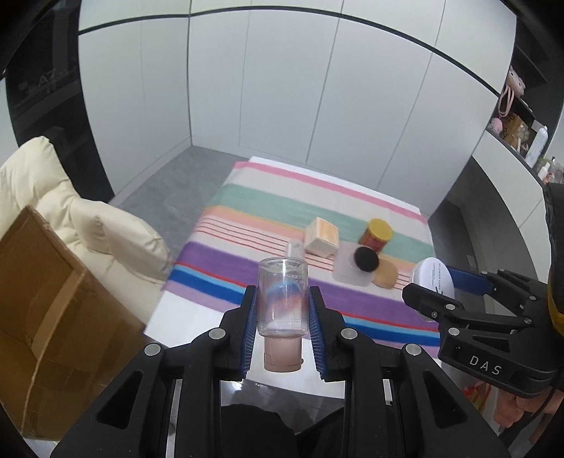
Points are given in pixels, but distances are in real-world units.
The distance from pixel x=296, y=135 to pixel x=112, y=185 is 109cm.
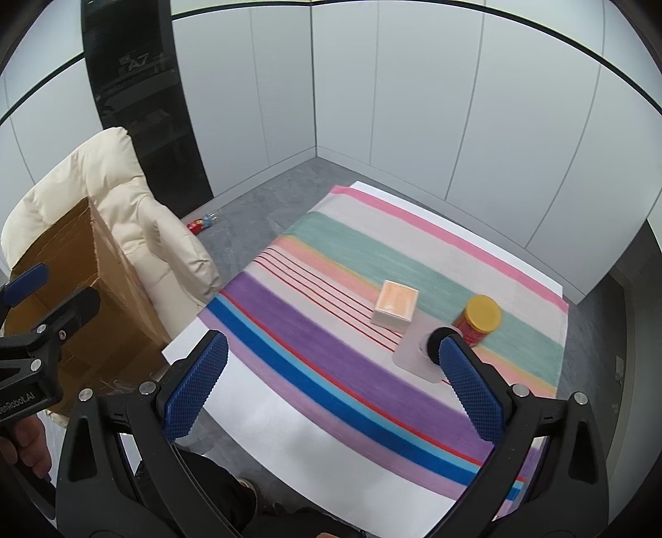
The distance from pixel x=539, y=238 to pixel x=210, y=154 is 157cm.
